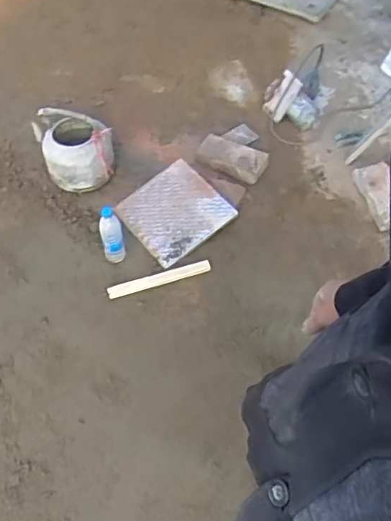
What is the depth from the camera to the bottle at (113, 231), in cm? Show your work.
Edge pixels: (106, 206), (117, 263)
Real size across the view ≈ 18.0 cm
Apparent size = √((117 − 106)² + (263 − 206)²) = 58 px
Focal length ≈ 550 px
Distance from the camera = focal length × real size / apparent size = 550 × 18.0 / 58 = 170.7 cm
